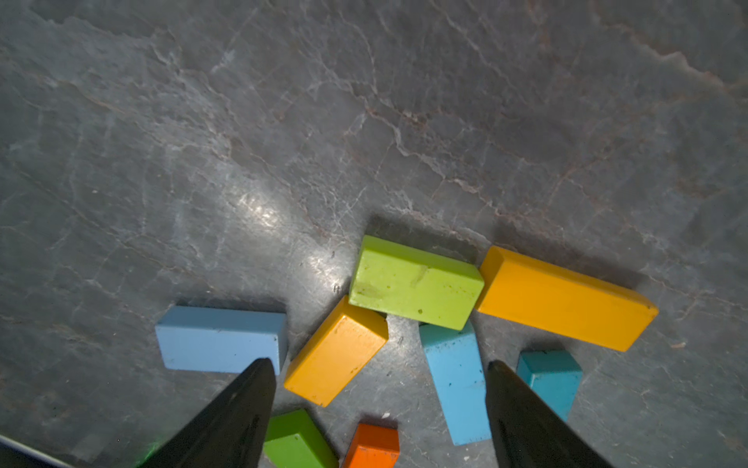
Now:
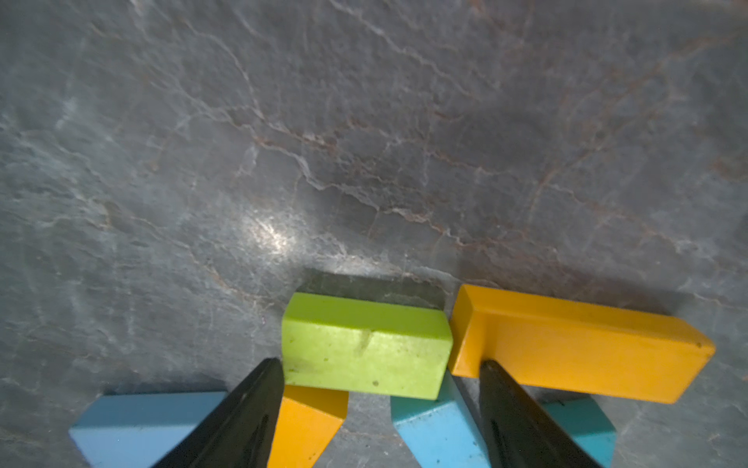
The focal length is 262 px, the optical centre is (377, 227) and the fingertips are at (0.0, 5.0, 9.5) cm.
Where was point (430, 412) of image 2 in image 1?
[454, 340]
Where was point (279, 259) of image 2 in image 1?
[359, 206]
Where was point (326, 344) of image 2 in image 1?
[391, 274]
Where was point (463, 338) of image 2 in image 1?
[491, 282]
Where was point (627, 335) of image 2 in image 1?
[603, 294]
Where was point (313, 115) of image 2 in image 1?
[414, 98]
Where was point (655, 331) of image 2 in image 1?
[621, 294]
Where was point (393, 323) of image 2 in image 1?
[443, 265]
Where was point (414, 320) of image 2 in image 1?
[457, 266]
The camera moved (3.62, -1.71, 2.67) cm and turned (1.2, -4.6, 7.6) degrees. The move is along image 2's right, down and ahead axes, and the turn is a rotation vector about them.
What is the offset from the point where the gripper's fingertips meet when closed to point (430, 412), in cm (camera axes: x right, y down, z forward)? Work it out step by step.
Same point in image 1: (454, 340)
Lens distortion: small
Corrected for the turn = (454, 340) rotated by (-1.2, 4.6, -7.6) degrees = (494, 337)
Disparity in y = 337 − 412 = -75 px
Pixels from centre = 337 − 227 = 110 px
Depth = (focal length × move down − pixels from centre × move ahead) ÷ disparity = (262 × (-1.71) − 110 × 2.67) ÷ (-75) = (-448.02 − 293.7) ÷ (-75) = -741.72 ÷ (-75) = 9.9 cm
Right of the camera ≈ 2.0 cm
Down from the camera ≈ 6.6 cm
From the fingertips = (right, down, depth) − fingertips = (2.0, 6.6, 9.9) − (0.0, 5.0, 9.5) = (2.0, 1.6, 0.4) cm
Is that point where the fingertips would close? maybe
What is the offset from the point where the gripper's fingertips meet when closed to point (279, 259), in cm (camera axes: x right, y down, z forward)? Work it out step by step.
Same point in image 1: (359, 206)
Lens distortion: small
Corrected for the turn = (359, 206) rotated by (-1.2, 4.6, -7.6) degrees = (378, 213)
Disparity in x = 378 − 279 = 99 px
Pixels from centre = 378 − 377 = 1 px
Depth = (focal length × move right − pixels from centre × move ahead) ÷ disparity = (262 × 3.62 − 1 × 2.67) ÷ 99 = (948.44 − 2.67) ÷ 99 = 945.77 ÷ 99 = 9.6 cm
Right of the camera = (x − centre x) × depth ÷ focal length = (279 − 377) × 9.6 ÷ 262 = -3.6 cm
Down from the camera = (y − centre y) × depth ÷ focal length = (259 − 227) × 9.6 ÷ 262 = 1.2 cm
From the fingertips = (right, down, depth) − fingertips = (-3.6, 1.2, 9.6) − (0.0, 5.0, 9.5) = (-3.6, -3.8, 0.1) cm
Is that point where the fingertips would close? no
